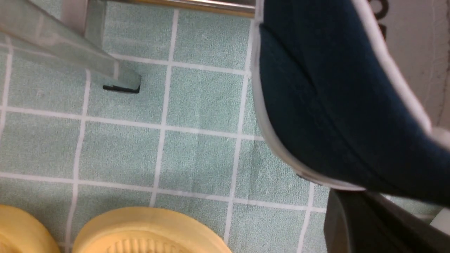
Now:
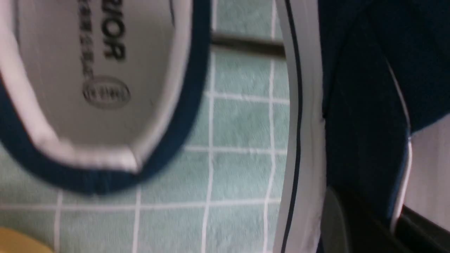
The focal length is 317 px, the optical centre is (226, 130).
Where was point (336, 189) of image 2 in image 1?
on the gripper
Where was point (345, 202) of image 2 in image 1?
on the gripper
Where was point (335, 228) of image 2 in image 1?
on the gripper
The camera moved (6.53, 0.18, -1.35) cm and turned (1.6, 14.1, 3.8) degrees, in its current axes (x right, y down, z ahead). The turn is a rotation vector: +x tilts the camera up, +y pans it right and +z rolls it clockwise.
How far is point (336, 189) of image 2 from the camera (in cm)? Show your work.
Same point in image 1: it moves with the camera, so can't triangulate
Estimated depth ≈ 10.9 cm
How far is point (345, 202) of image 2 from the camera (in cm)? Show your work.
Same point in image 1: it moves with the camera, so can't triangulate
Estimated depth ≈ 10.1 cm
